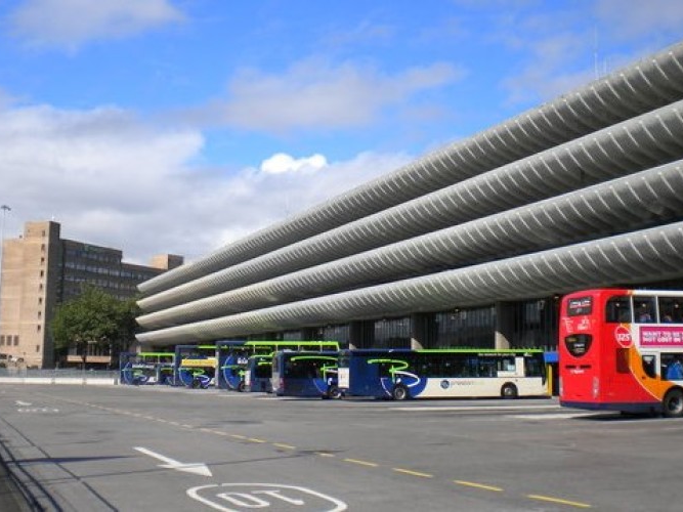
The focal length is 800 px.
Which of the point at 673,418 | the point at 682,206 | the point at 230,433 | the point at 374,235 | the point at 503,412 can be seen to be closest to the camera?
the point at 230,433

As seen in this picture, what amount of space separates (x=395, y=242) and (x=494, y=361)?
3142 cm

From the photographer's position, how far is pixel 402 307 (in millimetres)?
73533

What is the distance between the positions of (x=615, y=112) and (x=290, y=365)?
27639 mm

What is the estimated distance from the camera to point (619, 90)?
51985mm

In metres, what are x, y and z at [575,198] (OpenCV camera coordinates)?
(15.32, -3.78, 52.07)

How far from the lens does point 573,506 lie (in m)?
10.2

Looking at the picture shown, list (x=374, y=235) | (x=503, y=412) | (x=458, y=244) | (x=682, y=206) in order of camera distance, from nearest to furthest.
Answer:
(x=503, y=412) < (x=682, y=206) < (x=458, y=244) < (x=374, y=235)

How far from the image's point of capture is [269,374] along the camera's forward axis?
5892 cm

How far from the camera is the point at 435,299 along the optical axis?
68362mm

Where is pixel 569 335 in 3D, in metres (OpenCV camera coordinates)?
(7.87, 2.74, 27.48)

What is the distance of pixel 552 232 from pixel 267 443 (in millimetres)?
41300

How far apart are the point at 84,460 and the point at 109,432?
7211mm

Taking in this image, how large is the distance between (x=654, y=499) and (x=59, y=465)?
10.3m

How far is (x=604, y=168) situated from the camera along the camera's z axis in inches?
2102

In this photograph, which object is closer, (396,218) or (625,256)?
(625,256)

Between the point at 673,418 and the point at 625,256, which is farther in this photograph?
the point at 625,256

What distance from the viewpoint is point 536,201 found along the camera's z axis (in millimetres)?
61855

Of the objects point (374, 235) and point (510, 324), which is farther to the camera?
point (374, 235)

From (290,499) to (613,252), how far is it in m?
42.4

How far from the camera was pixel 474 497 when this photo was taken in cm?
1101

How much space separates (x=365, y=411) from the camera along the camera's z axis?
116ft

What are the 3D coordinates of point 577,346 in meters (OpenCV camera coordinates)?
(7.98, 3.07, 27.01)
